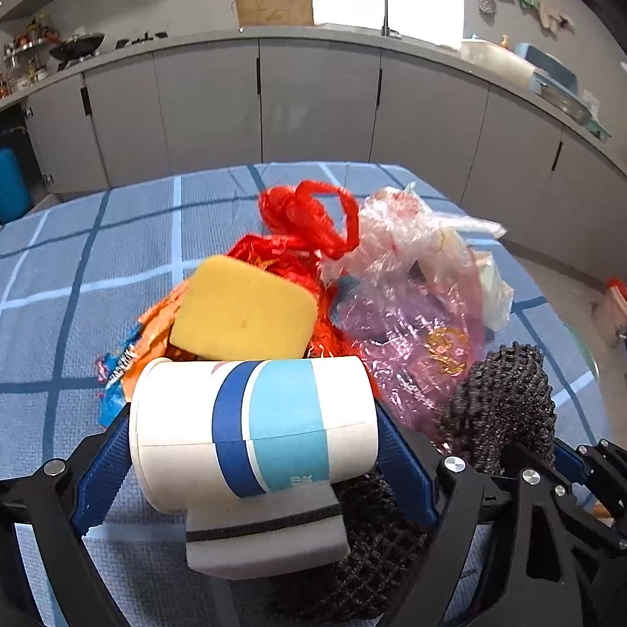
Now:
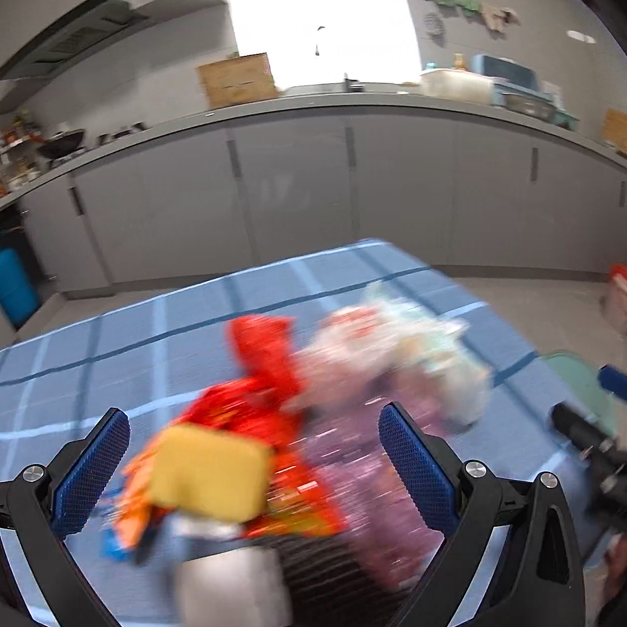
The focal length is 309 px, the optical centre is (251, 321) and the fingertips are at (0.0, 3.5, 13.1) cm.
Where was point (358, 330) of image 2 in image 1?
[402, 209]
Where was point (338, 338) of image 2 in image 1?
[387, 210]
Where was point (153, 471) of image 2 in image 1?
[183, 307]
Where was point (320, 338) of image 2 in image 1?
[369, 207]
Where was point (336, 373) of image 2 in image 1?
[381, 243]
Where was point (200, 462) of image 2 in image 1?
[243, 297]
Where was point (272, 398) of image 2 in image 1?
[309, 262]
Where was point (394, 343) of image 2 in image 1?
[436, 227]
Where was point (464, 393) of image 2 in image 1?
[492, 301]
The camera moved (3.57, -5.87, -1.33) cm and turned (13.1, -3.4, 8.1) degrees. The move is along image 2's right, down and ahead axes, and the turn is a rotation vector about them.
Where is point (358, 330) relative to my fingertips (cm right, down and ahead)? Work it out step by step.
Match in image 1: (402, 209)
Lens distortion: too large to triangulate
Depth by eye ≈ 21.6 cm
Right of the camera ≈ 7.9 cm
Down from the camera ≈ 0.7 cm
From the fingertips = (right, down, depth) - fingertips = (7.9, 0.7, 21.6) - (0.0, 3.5, 13.1) = (7.9, -2.8, 8.5) cm
Between the fingers? no
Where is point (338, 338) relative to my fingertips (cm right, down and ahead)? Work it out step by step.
Match in image 1: (387, 210)
Lens distortion: too large to triangulate
Depth by eye ≈ 21.3 cm
Right of the camera ≈ 6.2 cm
Down from the camera ≈ 1.2 cm
From the fingertips = (right, down, depth) - fingertips = (6.2, 1.2, 21.3) - (0.0, 3.5, 13.1) = (6.2, -2.3, 8.2) cm
Between the fingers? no
